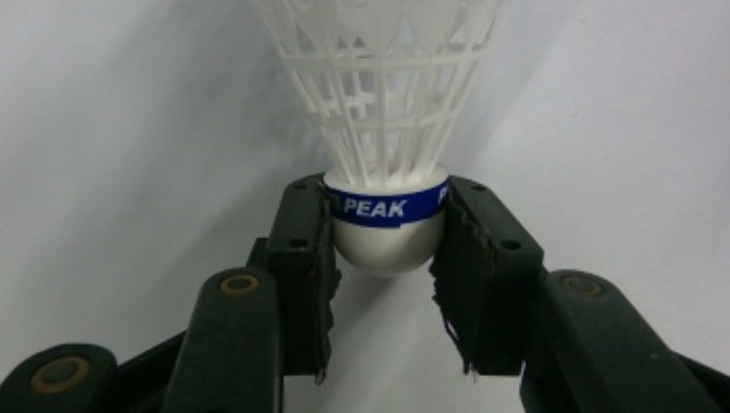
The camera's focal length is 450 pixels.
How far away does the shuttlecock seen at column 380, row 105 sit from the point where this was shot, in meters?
0.068m from the camera.
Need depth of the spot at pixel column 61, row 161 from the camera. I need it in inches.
Its depth is about 4.6in.
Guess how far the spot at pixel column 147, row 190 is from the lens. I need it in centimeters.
The camera is 11.8cm from the spot at pixel column 147, row 190.
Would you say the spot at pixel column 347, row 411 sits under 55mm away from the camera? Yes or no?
No
